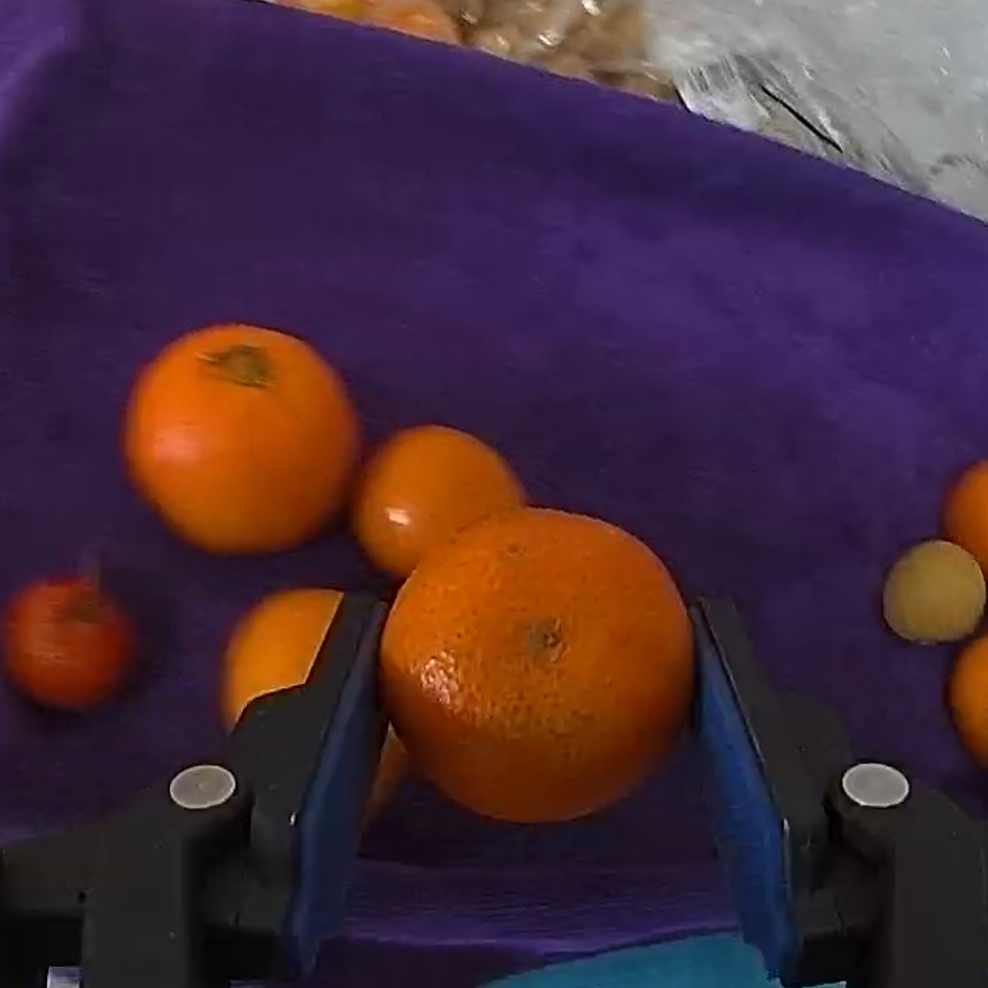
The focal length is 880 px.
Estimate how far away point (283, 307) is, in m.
0.196
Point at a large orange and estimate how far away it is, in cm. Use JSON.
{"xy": [537, 644], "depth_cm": 9.7}
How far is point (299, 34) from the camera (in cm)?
21.1
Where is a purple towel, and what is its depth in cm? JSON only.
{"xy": [720, 341], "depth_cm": 24.4}
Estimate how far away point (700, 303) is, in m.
0.251
